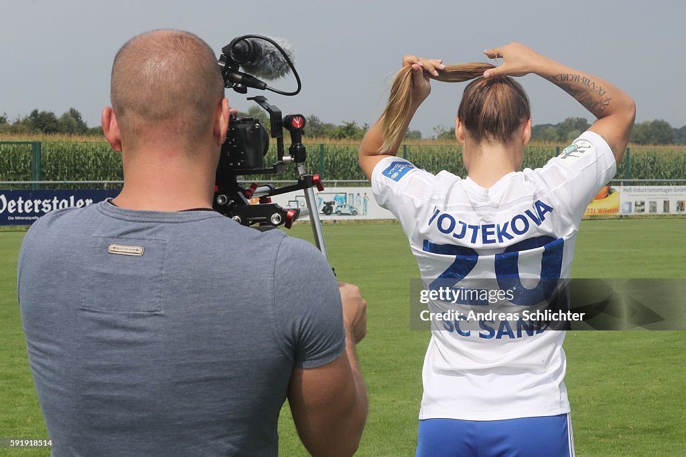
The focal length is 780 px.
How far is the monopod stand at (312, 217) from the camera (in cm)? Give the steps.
Edge pixels: (303, 163), (325, 257)
Real size ≈ 36.9 cm
Size in pixels = √((325 - 303)² + (257 - 163)²) = 97 px
Distance from the camera = focal length · real size / size in pixels = 780 · 36.9 / 97 = 296.7 cm
